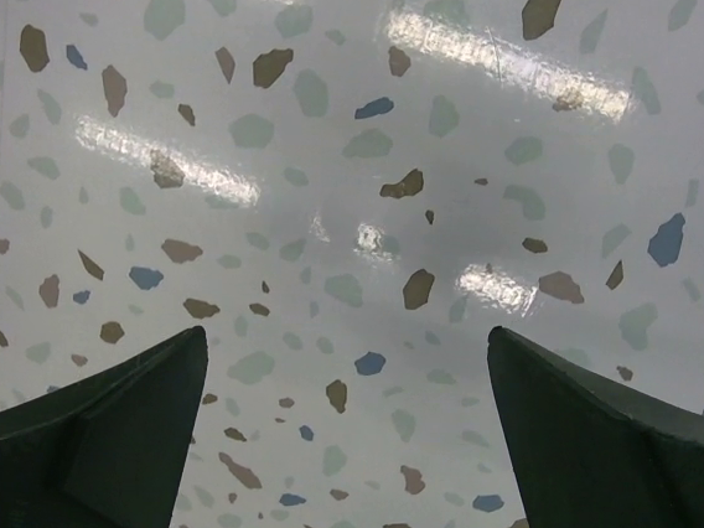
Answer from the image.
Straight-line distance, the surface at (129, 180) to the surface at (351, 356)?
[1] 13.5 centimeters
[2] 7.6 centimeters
[1] 13.5 centimeters
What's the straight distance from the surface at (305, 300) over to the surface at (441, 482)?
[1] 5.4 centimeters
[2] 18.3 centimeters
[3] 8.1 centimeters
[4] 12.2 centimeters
[4] 12.2 centimeters
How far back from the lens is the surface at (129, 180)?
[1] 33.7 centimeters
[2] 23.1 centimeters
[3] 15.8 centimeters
[2] 23.1 centimeters
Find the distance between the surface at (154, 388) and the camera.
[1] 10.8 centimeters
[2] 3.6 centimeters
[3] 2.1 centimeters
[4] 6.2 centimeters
[1] 10.8 centimeters
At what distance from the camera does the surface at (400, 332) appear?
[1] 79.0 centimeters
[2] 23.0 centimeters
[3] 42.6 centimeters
[2] 23.0 centimeters
